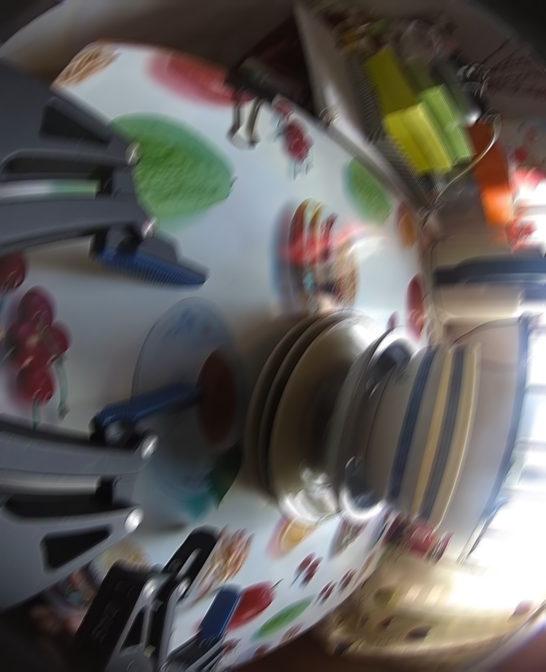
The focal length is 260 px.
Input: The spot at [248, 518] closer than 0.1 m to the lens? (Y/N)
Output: N
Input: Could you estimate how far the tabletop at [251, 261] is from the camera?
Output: approx. 0.150 m
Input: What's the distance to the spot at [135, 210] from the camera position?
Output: approx. 0.068 m
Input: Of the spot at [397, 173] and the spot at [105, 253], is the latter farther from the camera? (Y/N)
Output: N
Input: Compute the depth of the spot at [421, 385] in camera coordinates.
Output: approx. 0.106 m
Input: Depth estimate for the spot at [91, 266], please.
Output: approx. 0.096 m
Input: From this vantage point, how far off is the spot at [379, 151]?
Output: approx. 0.273 m
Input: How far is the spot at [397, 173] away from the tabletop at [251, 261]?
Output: approx. 0.344 m
